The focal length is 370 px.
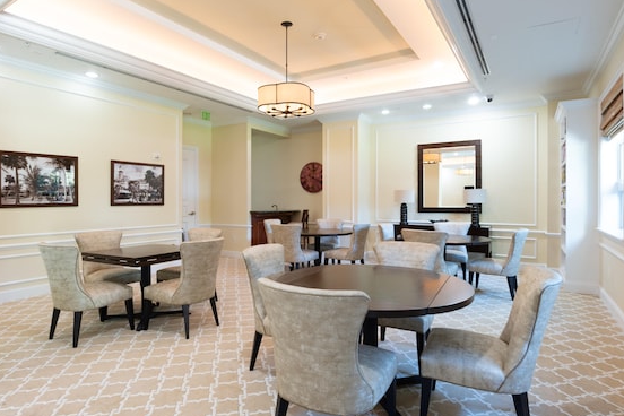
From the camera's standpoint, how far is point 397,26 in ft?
14.1

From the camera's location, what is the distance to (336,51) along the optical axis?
521cm

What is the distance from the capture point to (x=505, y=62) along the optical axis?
4.55m

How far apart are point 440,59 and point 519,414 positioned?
474 cm

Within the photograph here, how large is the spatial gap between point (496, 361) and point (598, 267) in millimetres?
4055

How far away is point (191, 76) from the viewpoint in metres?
5.42

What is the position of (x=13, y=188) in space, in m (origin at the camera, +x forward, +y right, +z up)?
(4.41, -3.61, 0.24)

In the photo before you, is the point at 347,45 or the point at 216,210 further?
the point at 216,210

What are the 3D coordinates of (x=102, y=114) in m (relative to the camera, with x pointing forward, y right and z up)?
(5.30, -3.04, 1.35)

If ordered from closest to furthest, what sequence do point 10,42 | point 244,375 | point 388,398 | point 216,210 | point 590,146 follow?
point 388,398 → point 244,375 → point 10,42 → point 590,146 → point 216,210

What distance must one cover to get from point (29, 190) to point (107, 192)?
3.28 ft

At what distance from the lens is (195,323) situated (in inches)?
149

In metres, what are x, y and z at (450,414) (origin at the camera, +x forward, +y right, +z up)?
(2.27, 0.82, -1.22)

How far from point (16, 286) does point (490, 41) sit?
614 centimetres

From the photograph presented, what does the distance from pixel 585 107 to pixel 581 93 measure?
0.90 m

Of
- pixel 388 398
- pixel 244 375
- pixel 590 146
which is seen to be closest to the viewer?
pixel 388 398

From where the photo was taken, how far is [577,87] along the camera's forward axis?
5493 millimetres

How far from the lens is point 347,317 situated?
1.51m

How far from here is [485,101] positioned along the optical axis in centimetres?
630

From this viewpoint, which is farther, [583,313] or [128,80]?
[128,80]

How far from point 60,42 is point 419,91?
4839 mm

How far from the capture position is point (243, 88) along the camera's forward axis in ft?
21.2

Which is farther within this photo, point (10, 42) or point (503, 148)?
point (503, 148)
